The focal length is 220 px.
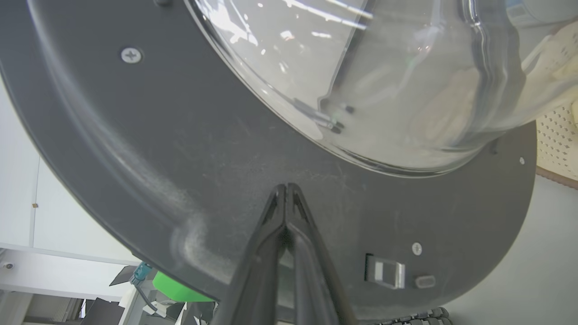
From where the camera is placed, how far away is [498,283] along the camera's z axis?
0.395m

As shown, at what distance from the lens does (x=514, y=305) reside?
361mm

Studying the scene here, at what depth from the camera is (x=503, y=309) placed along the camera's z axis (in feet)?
1.220

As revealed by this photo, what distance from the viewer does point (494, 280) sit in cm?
40.2

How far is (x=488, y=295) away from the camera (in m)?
0.399
